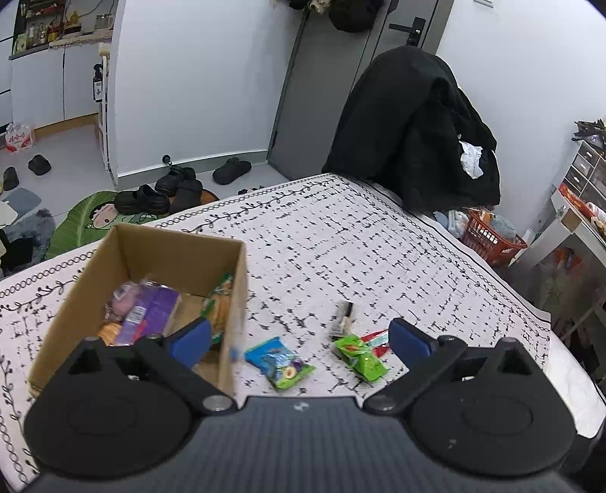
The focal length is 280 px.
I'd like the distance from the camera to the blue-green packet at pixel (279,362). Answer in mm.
265
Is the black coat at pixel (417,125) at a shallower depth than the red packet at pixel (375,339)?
No
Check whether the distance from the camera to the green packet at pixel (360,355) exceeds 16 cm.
Yes
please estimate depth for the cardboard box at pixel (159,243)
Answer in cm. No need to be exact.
26
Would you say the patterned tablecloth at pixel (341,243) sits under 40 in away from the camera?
Yes
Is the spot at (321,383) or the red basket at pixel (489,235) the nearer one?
spot at (321,383)
